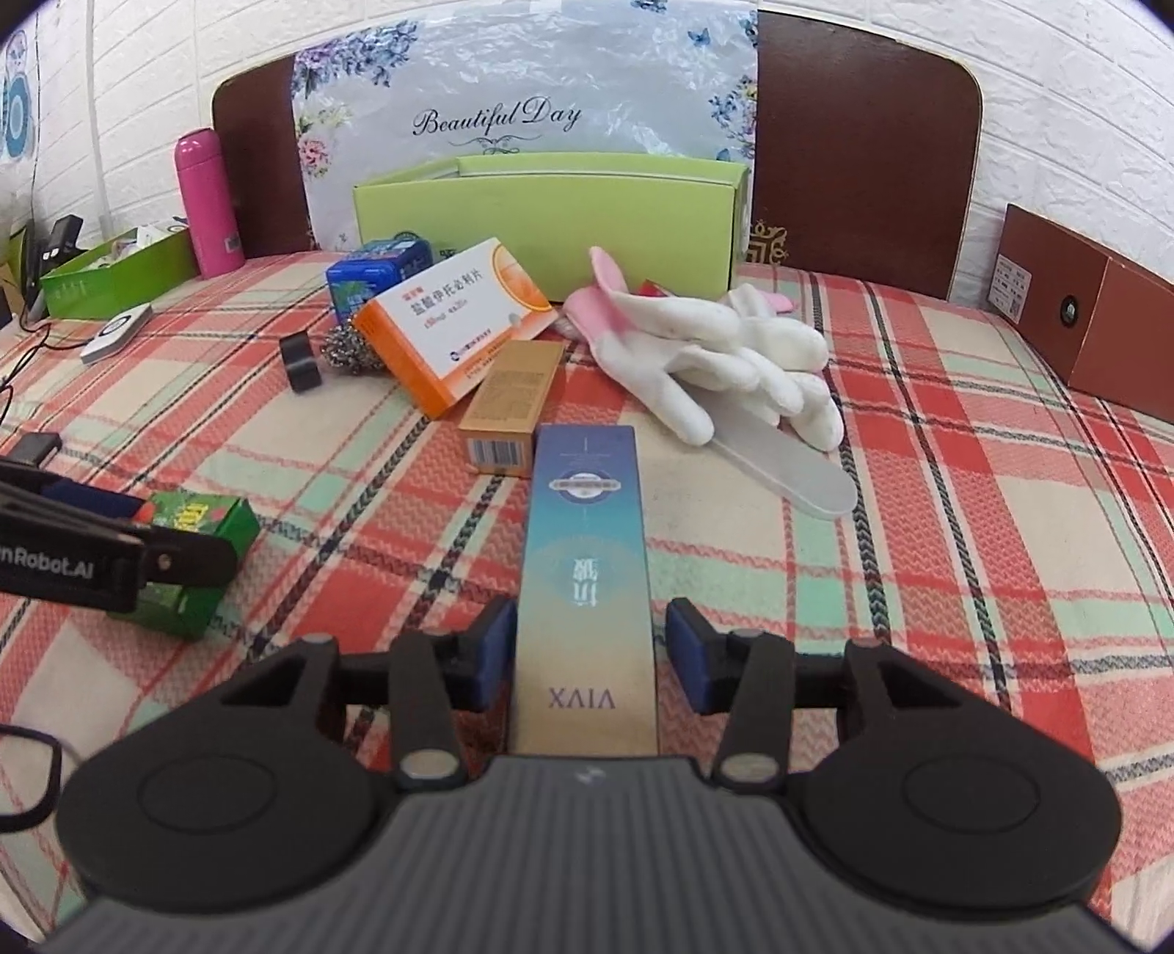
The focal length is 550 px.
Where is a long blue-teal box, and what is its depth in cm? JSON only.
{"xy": [585, 667], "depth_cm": 12.1}
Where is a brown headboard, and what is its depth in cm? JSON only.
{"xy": [866, 160], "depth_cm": 37.4}
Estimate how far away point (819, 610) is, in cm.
17.4
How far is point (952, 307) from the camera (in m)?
0.384
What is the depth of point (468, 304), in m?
0.275
